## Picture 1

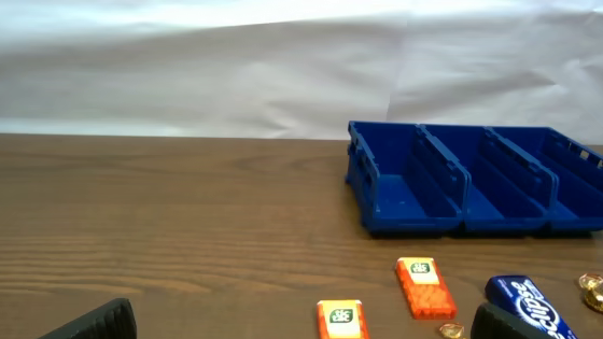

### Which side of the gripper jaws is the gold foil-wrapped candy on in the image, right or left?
right

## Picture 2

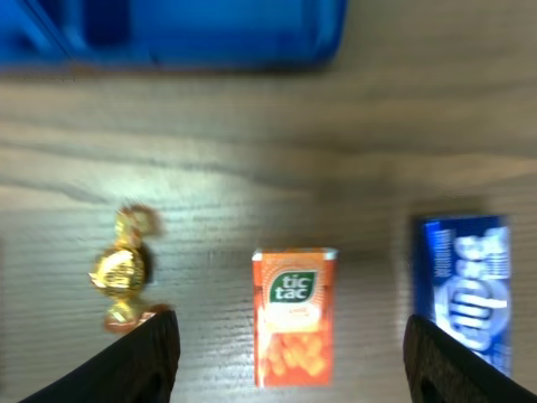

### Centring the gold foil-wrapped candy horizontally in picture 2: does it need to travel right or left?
right

